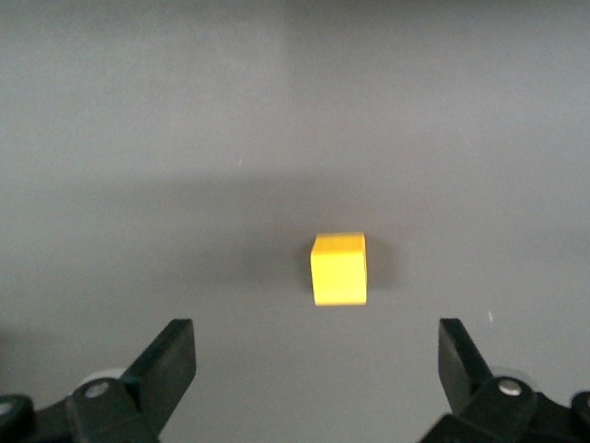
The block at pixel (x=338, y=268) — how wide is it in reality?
The block at pixel (x=338, y=268) is approximately 2.1 inches in width.

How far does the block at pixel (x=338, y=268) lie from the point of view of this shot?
Relative to the camera, the block at pixel (x=338, y=268) sits at a depth of 15.2 inches.

